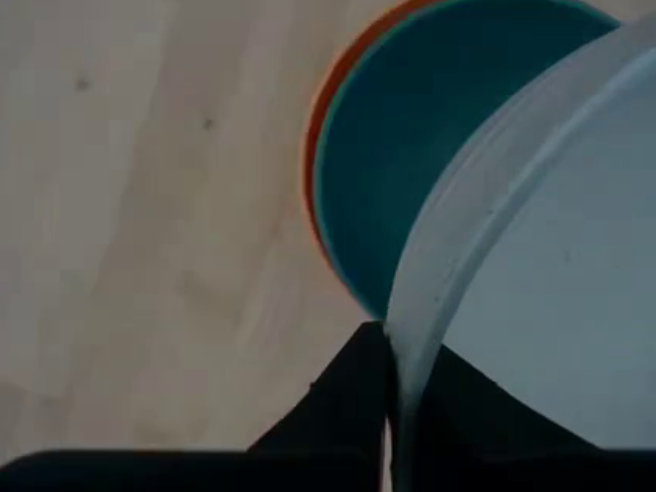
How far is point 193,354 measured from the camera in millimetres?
282

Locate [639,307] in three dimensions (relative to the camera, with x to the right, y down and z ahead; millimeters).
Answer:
(81, 16, 129)

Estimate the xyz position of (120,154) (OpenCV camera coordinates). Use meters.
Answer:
(-0.109, -0.048, 0.268)

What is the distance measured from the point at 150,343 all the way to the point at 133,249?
5.3cm

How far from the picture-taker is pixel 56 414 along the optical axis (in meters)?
0.281

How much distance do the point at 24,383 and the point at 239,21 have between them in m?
0.229

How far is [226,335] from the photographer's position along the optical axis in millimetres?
282

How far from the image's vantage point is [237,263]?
27.8cm

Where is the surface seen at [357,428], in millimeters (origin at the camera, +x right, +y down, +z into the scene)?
(4, 22, 61)

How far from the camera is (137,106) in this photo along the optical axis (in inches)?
10.49

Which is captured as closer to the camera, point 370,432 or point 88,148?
point 370,432

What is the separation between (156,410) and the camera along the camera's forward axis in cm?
28.4

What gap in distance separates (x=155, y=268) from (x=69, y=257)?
0.046 metres

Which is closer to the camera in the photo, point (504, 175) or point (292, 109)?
point (504, 175)

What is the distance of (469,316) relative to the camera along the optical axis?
0.395ft

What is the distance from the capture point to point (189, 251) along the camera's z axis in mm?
276

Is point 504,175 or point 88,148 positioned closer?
point 504,175

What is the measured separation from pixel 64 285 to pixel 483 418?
0.266m

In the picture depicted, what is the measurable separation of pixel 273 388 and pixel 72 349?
0.113 metres

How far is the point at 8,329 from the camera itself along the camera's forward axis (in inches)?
10.80

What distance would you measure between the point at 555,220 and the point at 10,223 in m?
0.269
